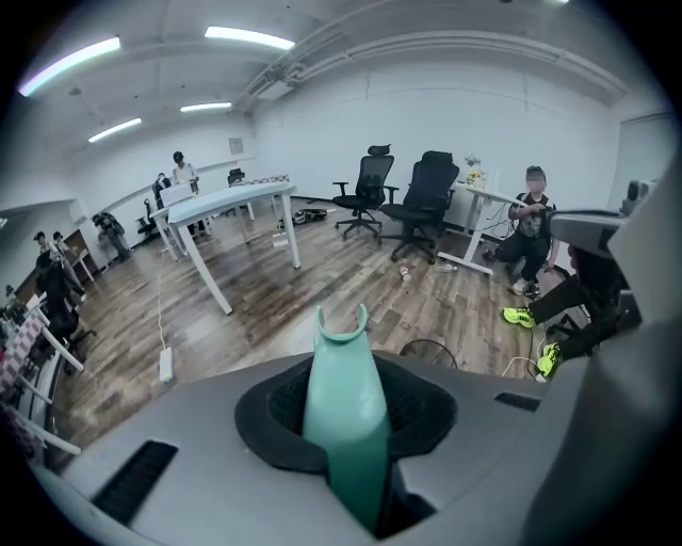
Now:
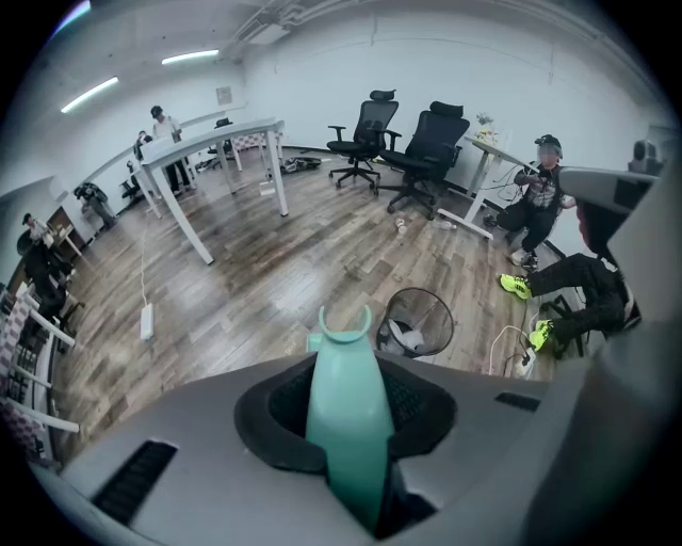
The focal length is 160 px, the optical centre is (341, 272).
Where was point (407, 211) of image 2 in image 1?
[410, 258]
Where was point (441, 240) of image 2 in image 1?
[444, 283]
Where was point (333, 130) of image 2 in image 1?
[337, 186]
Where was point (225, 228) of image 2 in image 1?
[242, 279]
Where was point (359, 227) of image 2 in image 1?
[367, 278]
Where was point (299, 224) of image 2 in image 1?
[312, 277]
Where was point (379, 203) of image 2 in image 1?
[383, 252]
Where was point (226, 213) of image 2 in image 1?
[242, 263]
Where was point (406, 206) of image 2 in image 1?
[408, 253]
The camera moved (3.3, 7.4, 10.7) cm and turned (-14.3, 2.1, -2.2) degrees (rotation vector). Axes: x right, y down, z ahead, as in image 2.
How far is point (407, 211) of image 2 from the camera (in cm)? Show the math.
Match in image 1: (410, 258)
Lens distortion: small
Corrected for the turn = (410, 258) rotated by (14.3, -2.1, 2.2) degrees = (408, 219)
Disparity in y = 219 - 211 = 8 px, too small to triangulate
Depth by eye: about 141.2 cm
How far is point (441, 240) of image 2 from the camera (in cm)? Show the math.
Match in image 1: (444, 283)
Lens distortion: too large to triangulate
Depth by eye: about 115.9 cm
